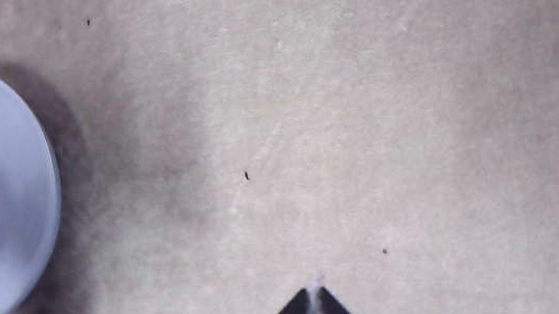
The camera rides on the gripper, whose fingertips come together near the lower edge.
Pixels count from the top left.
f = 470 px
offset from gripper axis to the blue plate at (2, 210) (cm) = left by 23; down by 6
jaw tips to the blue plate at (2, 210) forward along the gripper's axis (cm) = 21
